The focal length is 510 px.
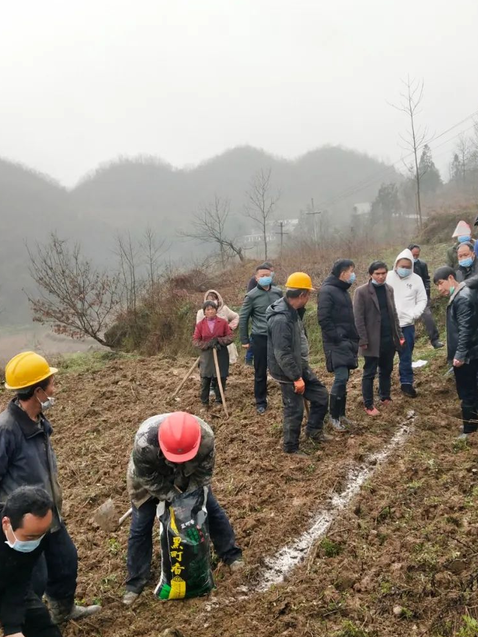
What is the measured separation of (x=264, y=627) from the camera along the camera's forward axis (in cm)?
304

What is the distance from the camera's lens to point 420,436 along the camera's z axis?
5.41 m

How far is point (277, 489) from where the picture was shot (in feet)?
15.7

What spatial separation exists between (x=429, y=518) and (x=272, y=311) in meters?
2.47

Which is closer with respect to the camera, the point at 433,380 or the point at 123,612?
the point at 123,612

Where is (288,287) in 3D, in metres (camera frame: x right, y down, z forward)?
(0.51, -0.31, 5.22)

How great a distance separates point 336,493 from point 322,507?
245 millimetres

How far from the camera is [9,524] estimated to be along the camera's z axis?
2.46 metres

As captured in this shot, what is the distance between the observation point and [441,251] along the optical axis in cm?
1697

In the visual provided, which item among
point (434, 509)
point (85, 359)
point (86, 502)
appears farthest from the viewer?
point (85, 359)

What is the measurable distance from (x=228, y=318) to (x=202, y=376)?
995 mm

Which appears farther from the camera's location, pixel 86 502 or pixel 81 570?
pixel 86 502

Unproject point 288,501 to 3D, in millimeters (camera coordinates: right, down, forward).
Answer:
(443, 1650, 4526)

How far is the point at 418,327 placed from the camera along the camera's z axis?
10039 mm

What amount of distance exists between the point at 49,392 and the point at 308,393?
3.00 metres

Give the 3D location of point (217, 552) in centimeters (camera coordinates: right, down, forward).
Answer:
(-15, 170, 367)

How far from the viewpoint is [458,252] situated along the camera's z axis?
564 centimetres

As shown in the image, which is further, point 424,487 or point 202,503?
point 424,487

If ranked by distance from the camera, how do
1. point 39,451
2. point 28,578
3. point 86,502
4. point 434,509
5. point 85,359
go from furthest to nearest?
point 85,359, point 86,502, point 434,509, point 39,451, point 28,578

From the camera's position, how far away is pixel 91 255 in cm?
6671

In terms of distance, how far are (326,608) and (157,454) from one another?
1.41 meters

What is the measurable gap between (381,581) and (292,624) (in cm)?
66

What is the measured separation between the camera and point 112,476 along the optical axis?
5979 mm
